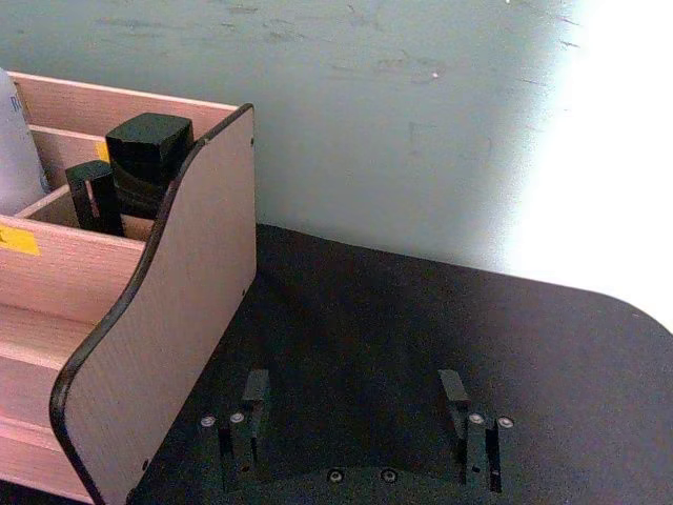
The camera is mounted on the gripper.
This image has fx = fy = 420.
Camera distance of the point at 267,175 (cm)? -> It's roughly 38.1 centimetres from the lens.
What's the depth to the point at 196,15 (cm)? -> Maybe 31.4 centimetres.
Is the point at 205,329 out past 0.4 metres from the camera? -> no
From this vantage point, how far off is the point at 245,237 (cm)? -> Approximately 29.4 centimetres.
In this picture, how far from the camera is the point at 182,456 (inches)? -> Estimated at 8.6 inches.
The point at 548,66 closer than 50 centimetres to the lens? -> yes
